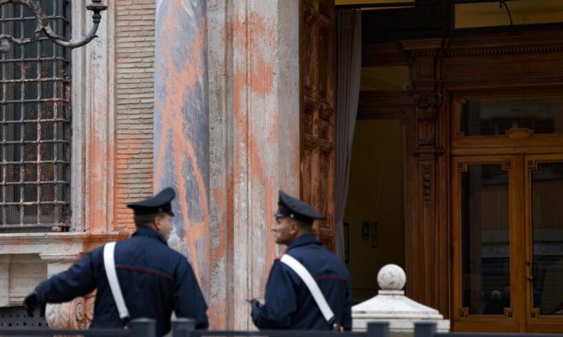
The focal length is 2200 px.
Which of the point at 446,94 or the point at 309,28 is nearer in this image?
the point at 309,28

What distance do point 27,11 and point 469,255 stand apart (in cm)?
726

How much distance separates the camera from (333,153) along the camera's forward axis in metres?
22.5

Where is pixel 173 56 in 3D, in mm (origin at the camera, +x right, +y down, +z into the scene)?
(-935, -970, 19060)

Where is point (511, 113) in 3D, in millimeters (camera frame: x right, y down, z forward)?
(2761, -664, 26340)

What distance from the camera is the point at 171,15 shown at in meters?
19.2

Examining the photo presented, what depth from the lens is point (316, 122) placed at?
21.6 meters

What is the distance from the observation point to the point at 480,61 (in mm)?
26228

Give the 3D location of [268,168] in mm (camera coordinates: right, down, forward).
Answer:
(-114, 3, 19644)

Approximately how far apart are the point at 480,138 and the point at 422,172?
2.68 feet

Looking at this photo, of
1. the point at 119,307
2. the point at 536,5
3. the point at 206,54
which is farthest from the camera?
the point at 536,5

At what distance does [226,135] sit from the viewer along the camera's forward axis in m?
19.9

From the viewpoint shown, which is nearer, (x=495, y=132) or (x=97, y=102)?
(x=97, y=102)

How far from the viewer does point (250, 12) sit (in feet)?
65.6

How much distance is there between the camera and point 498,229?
2616 centimetres

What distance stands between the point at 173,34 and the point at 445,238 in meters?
7.88

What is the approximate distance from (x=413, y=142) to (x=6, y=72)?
6773 mm

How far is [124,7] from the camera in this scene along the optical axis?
2064 centimetres

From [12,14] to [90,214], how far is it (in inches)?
93.9

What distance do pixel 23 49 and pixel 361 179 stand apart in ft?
31.6

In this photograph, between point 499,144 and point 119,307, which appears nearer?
point 119,307

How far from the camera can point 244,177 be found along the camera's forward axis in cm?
1977

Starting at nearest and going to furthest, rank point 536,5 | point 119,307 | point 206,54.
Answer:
1. point 119,307
2. point 206,54
3. point 536,5
